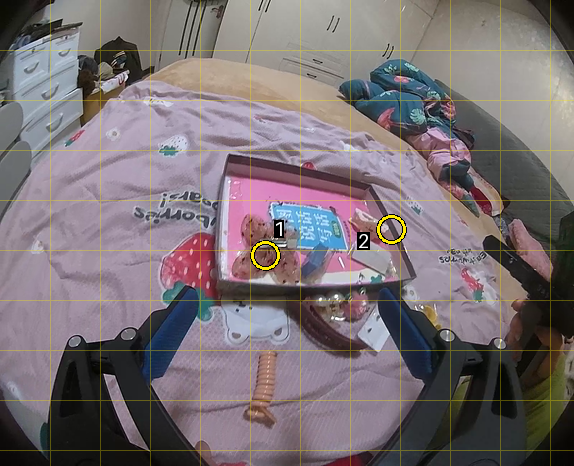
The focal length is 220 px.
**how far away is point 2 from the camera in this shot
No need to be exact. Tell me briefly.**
Point 2 sits about 389 millimeters away.

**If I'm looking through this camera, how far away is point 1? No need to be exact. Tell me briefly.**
267 millimeters from the camera.

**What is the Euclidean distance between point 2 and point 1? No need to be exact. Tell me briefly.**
Approximately 257 millimeters.

